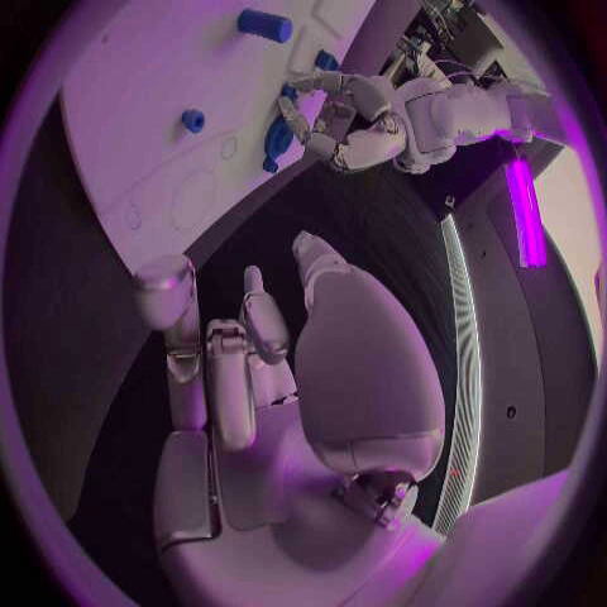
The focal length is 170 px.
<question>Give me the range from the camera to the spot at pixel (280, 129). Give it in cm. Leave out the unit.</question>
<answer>19.0</answer>
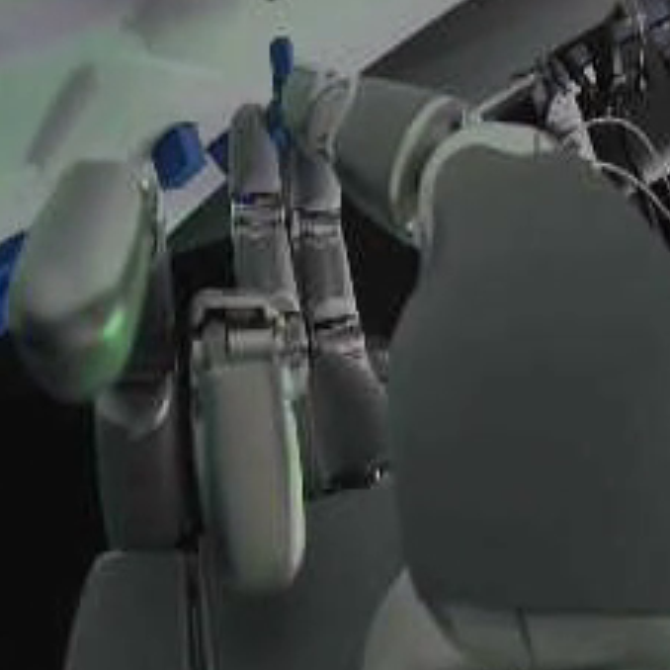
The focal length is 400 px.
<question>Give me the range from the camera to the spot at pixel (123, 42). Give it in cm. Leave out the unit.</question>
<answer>10.1</answer>
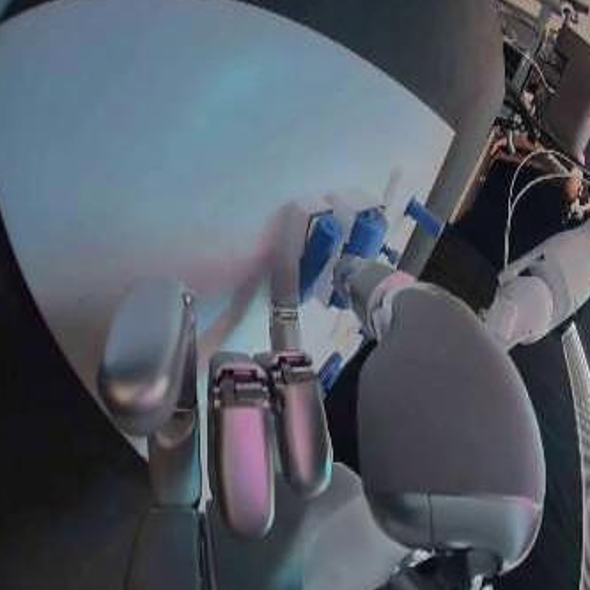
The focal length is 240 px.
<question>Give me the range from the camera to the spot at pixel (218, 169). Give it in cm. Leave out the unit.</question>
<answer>8.5</answer>
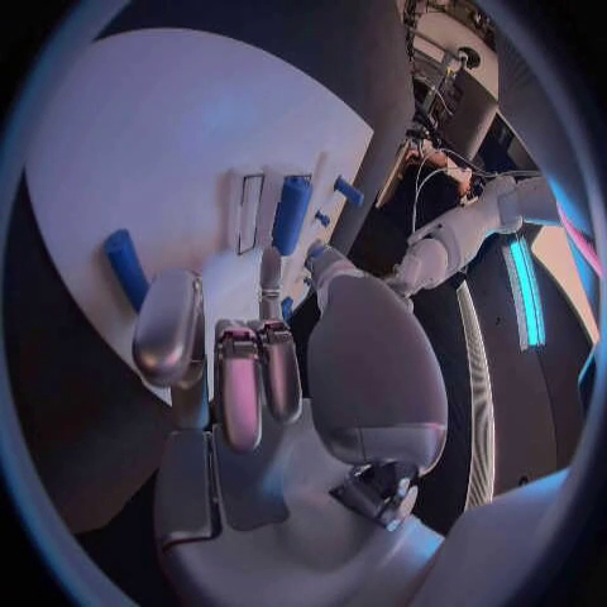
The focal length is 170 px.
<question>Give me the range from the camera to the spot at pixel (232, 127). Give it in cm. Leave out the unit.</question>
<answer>7.6</answer>
